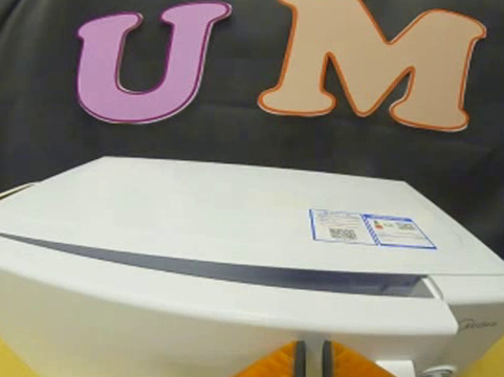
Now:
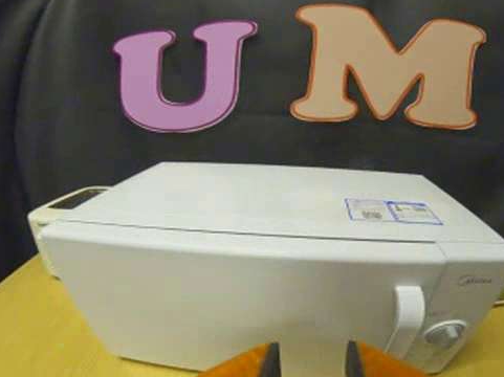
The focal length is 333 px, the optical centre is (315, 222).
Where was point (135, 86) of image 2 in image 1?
[93, 71]
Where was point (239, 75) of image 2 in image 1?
[205, 61]
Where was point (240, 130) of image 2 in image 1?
[201, 123]
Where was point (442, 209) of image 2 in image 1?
[433, 228]
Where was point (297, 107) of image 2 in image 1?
[265, 98]
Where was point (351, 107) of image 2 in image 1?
[328, 100]
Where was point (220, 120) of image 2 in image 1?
[179, 111]
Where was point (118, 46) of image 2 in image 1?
[83, 29]
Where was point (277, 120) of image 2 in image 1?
[242, 113]
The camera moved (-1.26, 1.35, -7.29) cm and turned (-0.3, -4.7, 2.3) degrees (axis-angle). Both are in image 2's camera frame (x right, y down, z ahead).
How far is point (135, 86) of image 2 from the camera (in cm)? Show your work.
Same point in image 1: (93, 71)
Lens distortion: too large to triangulate
Depth by eye ≈ 55.5 cm
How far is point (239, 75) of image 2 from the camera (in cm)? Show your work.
Same point in image 1: (205, 61)
Lens distortion: too large to triangulate
Depth by eye ≈ 54.4 cm
